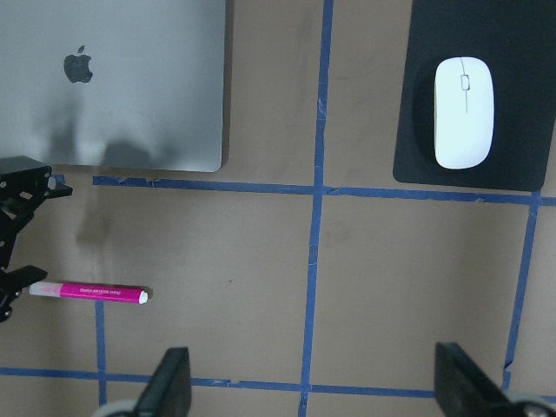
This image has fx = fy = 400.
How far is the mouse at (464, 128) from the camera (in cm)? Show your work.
Actual size ≈ 11.2 cm
Edges: (464, 56), (464, 168)
Size in pixels = 168 − 56 = 112 px
Distance from the camera = focal length × actual size ÷ size in pixels = 400 × 11.2 ÷ 112 = 40.0 cm
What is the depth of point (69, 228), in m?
0.455
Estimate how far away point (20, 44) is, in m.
0.415
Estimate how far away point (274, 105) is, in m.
0.429
